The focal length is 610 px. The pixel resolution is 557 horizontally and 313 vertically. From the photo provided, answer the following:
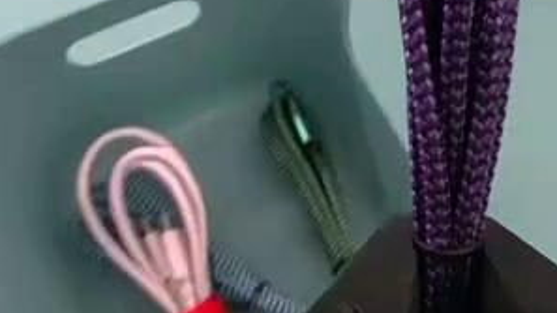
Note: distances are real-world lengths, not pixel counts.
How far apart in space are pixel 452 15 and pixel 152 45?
0.172 m

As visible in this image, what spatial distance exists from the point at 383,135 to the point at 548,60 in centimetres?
12.7

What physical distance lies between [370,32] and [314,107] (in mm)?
63

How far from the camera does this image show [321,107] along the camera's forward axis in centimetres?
28.4

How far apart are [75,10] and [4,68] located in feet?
0.101

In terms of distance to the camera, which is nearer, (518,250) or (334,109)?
(518,250)

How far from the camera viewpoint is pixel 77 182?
256mm

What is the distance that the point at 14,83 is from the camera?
229mm

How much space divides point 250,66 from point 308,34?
0.115 ft

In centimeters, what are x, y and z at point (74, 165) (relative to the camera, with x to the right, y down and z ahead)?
(-8.3, 0.4, 27.3)

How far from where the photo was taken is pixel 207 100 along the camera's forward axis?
0.949 ft

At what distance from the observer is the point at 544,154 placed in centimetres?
29.2

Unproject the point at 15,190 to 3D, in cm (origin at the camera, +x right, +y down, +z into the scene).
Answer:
(-9.5, 1.2, 24.6)

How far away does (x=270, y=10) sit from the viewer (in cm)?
24.9

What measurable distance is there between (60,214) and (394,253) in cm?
21.1

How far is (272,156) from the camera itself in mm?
284

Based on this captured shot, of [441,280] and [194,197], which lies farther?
[194,197]

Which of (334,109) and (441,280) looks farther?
(334,109)

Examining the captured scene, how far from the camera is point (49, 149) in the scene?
0.258 meters

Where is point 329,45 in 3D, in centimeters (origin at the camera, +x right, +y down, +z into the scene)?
(2.2, -4.6, 25.3)

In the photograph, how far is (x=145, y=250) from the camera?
25.2 centimetres
